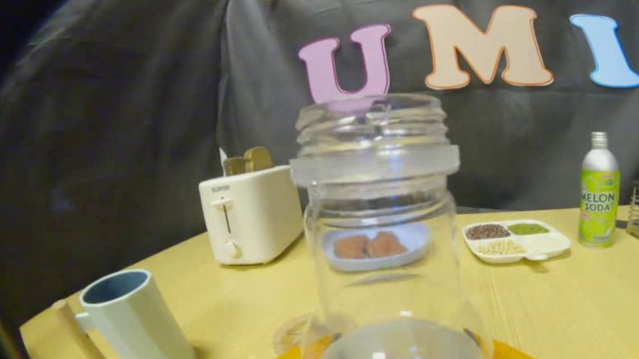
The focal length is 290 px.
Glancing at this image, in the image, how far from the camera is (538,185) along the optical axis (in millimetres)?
586

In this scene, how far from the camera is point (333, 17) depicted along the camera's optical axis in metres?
0.840

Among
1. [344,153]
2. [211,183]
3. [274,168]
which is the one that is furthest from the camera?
[274,168]

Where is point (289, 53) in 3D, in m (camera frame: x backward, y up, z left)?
(-0.930, 0.499, 0.135)

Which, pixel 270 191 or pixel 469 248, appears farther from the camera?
pixel 270 191

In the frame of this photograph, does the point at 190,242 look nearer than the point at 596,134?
No

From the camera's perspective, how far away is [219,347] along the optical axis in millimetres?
245

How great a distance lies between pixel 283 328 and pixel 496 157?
660 mm

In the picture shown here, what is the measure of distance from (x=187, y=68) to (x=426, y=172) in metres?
1.130

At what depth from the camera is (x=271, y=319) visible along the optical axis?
0.950 ft

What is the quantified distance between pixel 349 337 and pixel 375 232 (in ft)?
0.126

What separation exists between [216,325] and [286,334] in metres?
0.107

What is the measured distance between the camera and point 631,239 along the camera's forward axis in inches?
9.69

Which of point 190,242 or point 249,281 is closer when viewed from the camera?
point 249,281

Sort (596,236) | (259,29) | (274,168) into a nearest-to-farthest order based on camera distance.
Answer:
1. (596,236)
2. (274,168)
3. (259,29)

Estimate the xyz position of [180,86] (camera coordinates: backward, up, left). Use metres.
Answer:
(-0.916, 0.387, 0.521)

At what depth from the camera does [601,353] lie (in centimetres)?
10.4

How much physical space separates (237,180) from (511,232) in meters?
0.439

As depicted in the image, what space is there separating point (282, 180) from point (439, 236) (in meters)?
0.506

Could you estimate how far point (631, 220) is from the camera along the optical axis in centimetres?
26.3

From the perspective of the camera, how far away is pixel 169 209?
0.851 meters

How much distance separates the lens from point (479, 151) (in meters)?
0.661

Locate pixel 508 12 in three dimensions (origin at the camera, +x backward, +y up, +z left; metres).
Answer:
(-0.568, 0.580, -0.455)
